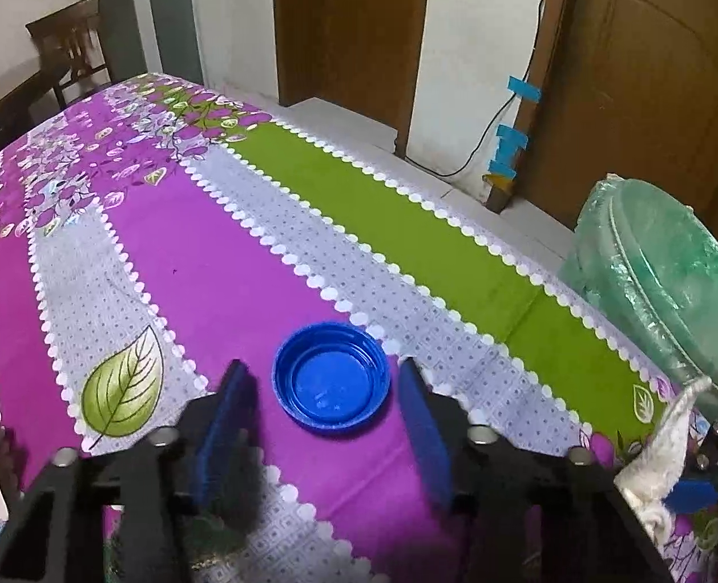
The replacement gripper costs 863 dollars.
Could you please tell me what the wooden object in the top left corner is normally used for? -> It is a chair, which is normally used for sitting on.
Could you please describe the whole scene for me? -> A round blue plastic cap sits between the dark fingers of a gripper, on a cloth patterned in purple, green and grey with leaves and flowers. A green plastic bag is on the right, and a wooden chair is in the far left corner. Brown doors and a pale wall with blue tape beside a cable are in the background.
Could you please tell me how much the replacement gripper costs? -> 863 dollars
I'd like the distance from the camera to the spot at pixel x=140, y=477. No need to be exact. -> 2 inches.
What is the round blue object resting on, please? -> It is resting on a colourful patterned tablecloth.
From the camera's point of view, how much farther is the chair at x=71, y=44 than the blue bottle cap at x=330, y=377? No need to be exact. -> 33 inches.
